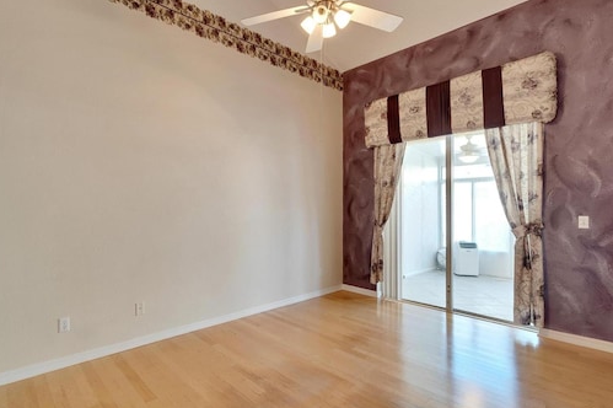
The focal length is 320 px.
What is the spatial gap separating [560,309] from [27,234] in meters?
4.84

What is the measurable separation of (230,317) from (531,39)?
4.36 metres

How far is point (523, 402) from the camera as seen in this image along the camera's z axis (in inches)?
90.3

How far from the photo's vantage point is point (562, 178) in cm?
333

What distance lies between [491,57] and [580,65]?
2.55 ft

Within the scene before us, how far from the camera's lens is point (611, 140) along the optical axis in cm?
309

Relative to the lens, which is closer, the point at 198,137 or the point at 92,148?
the point at 92,148

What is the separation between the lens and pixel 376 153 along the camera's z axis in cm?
471

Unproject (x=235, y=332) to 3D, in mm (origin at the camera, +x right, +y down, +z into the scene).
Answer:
(-778, 1369, 3376)

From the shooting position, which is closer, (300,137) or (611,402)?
(611,402)

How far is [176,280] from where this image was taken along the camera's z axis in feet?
10.7

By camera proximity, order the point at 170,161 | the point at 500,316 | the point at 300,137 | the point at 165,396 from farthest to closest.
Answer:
1. the point at 300,137
2. the point at 500,316
3. the point at 170,161
4. the point at 165,396

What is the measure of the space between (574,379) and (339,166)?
138 inches

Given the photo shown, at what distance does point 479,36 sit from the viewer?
3.74 metres

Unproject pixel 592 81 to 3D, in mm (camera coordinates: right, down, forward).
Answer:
(2579, -1115, 3146)

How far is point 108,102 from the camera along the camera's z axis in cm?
279

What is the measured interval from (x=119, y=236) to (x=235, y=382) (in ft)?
5.45

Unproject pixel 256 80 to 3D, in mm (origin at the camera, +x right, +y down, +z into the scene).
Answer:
(-659, -1568, 4012)

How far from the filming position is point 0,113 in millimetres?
2247

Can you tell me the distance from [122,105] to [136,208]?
983 millimetres

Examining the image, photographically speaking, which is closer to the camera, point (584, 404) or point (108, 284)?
point (584, 404)

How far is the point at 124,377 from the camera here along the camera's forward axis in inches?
95.2

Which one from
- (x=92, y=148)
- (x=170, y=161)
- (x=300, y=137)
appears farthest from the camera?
(x=300, y=137)
